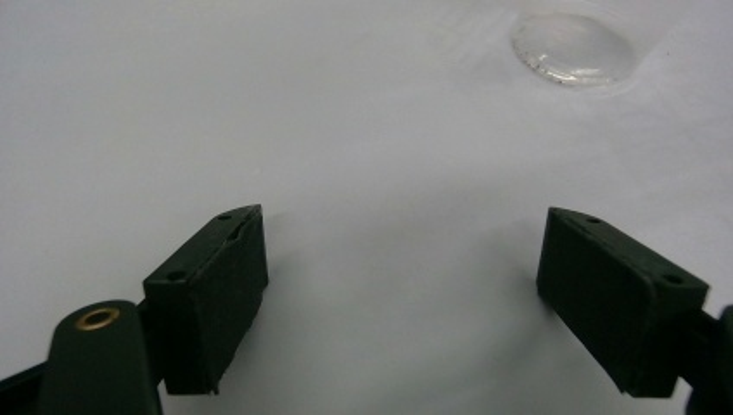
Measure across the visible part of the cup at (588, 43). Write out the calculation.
True span ≈ 6.2 cm
Opposite edges: (512, 43), (657, 43)
Span in the image = 657 − 512 = 145 px
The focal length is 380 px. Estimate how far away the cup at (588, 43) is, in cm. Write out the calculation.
Depth = focal length × true span ÷ span in the image = 380 × 6.2 ÷ 145 = 16.2 cm
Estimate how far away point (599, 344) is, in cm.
7.3
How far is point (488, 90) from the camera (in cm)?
14.3
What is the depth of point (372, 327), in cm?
10.0
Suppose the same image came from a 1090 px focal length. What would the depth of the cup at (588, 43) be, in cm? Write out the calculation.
Depth = focal length × true span ÷ span in the image = 1090 × 6.2 ÷ 145 = 46.6 cm
